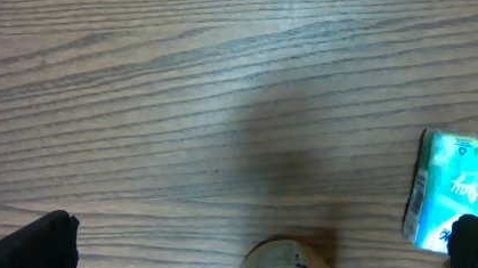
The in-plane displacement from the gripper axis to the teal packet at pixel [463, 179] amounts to 4.5in right and 2.6in down.
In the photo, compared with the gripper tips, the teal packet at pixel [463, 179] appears higher.
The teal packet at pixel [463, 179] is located 6.8in from the end effector's fingertips.
